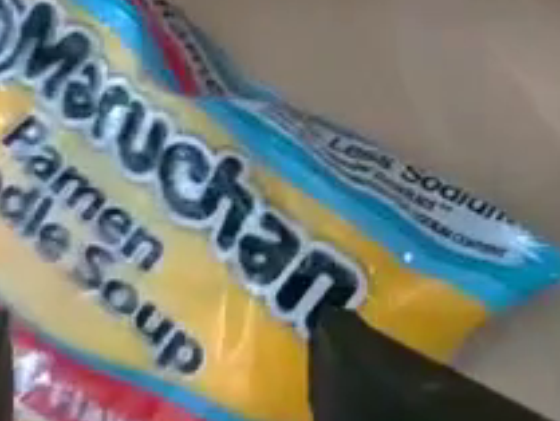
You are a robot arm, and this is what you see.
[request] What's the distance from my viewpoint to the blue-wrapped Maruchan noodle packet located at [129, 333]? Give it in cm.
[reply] 14.9 centimetres
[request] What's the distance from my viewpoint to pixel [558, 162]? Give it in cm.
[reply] 15.3 centimetres
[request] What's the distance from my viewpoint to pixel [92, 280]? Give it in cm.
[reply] 15.0 centimetres
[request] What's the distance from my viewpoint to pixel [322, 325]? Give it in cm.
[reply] 10.6 centimetres
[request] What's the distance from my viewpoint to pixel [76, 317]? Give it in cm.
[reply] 15.2 centimetres
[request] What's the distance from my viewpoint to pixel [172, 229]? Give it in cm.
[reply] 14.5 centimetres
